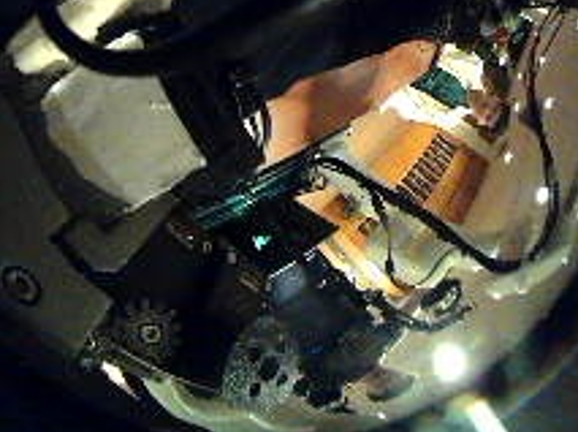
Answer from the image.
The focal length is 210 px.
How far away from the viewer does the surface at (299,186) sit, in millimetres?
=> 626 mm
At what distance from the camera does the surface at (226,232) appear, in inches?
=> 23.6 in
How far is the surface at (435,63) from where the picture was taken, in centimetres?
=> 54.1 cm
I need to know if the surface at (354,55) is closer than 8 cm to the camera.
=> nope
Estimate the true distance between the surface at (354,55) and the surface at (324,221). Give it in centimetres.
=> 49.2 cm
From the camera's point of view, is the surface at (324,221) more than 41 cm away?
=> yep
